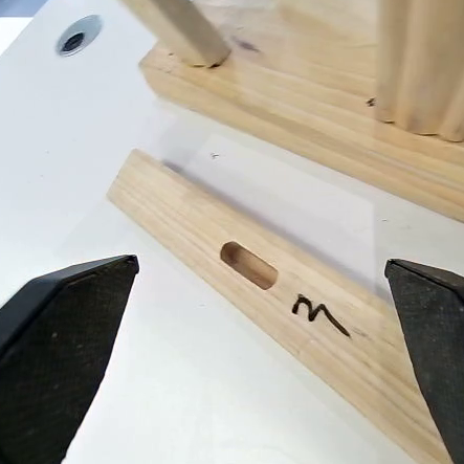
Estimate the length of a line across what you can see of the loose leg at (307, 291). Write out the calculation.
Real size ≈ 3.6 cm
Opposite edges: (270, 335), (329, 266)
Size in the image = √((329 − 270)² + (335 − 266)²) = 91 px
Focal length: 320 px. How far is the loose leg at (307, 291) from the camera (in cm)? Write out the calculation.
Depth = focal length × real size / size in the image = 320 × 3.6 / 91 = 12.7 cm
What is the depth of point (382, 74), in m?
0.119
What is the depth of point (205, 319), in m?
0.157
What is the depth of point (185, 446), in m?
0.135
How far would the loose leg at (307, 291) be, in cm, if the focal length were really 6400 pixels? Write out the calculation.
Depth = focal length × real size / size in the image = 6400 × 3.6 / 91 = 253.2 cm
